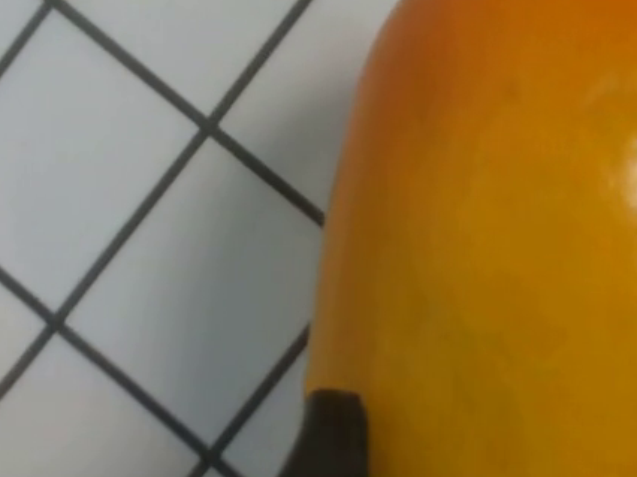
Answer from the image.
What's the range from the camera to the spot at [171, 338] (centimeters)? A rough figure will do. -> 18 cm
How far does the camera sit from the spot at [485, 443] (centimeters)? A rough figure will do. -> 9 cm
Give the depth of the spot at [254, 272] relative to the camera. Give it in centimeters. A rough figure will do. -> 17 cm
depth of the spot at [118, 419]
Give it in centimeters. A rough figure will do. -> 18 cm
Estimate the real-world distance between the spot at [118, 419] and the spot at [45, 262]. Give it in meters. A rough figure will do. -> 0.03 m
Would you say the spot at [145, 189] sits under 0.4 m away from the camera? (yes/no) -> yes
